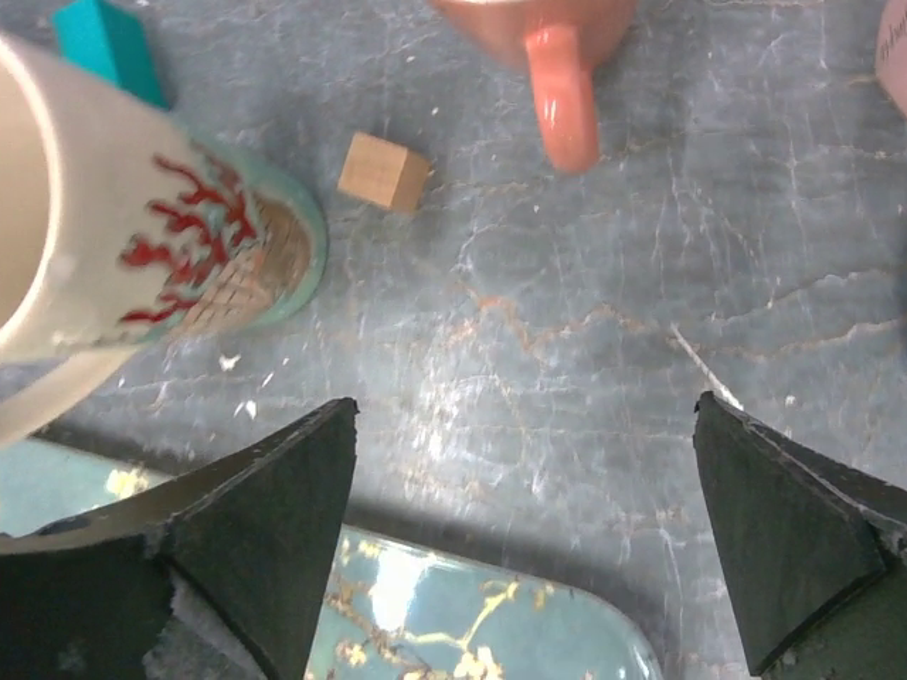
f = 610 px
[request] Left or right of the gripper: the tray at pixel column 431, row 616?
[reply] left
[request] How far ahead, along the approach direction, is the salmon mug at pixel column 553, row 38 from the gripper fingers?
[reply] 0.093 m
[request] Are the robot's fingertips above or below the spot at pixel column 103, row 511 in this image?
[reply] above
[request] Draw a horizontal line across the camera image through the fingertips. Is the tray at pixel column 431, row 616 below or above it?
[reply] below
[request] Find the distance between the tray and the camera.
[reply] 0.276 m
